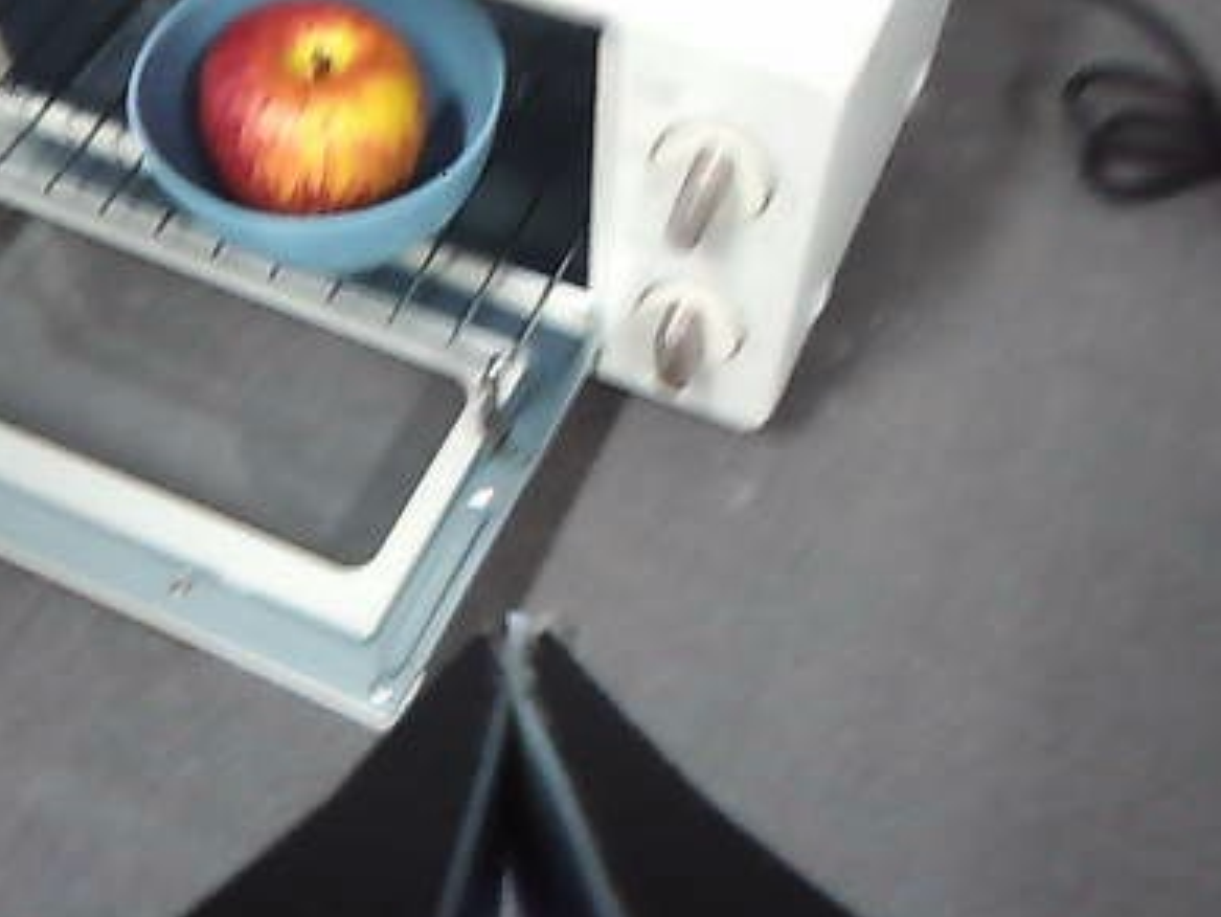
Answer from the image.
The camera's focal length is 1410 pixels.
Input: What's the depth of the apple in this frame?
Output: 43.5 centimeters
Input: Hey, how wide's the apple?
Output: 7.3 centimeters
